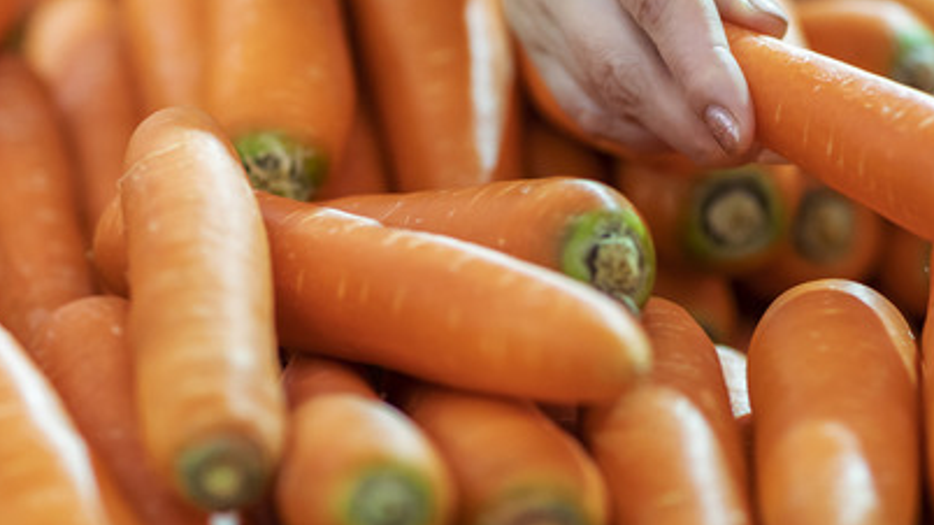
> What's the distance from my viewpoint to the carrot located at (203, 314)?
70.9 centimeters.
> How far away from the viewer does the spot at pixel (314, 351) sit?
77.5 centimeters.
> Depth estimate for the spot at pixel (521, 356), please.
72.5 centimeters.
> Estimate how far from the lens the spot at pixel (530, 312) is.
72.7 centimeters.
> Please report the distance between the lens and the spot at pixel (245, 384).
68.8 centimeters.
